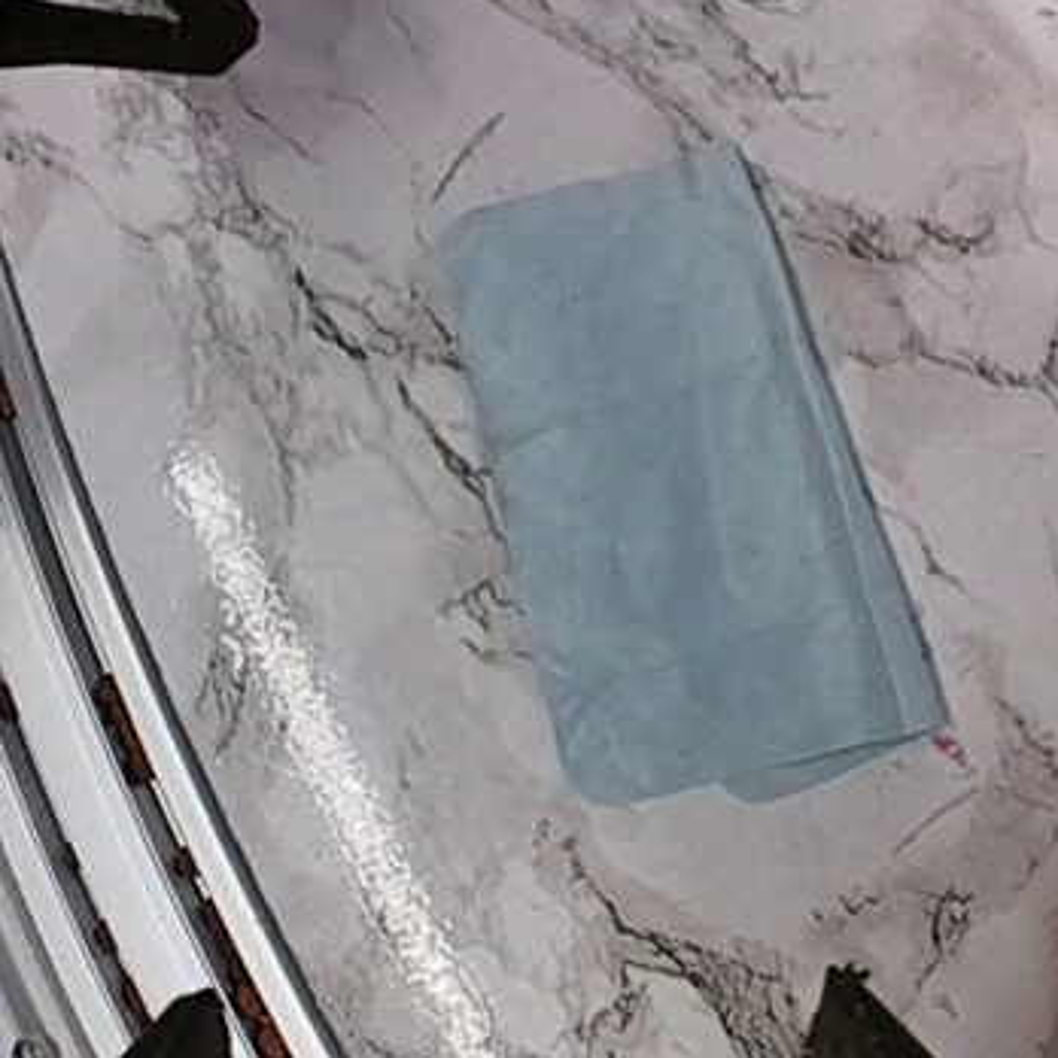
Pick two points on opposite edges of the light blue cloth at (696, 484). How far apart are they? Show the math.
Actual size ≈ 7.6 cm
Opposite edges: (508, 536), (851, 442)
Size in the image = √((851 - 508)² + (536 - 442)²) = 356 px
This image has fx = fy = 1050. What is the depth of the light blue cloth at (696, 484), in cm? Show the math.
Depth = focal length · actual size / size in the image = 1050 · 7.6 / 356 = 22.4 cm
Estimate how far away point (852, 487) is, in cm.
21.3
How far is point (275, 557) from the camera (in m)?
0.233
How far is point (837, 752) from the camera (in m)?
0.202
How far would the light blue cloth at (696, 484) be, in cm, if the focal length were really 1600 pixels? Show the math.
Depth = focal length · actual size / size in the image = 1600 · 7.6 / 356 = 34.2 cm
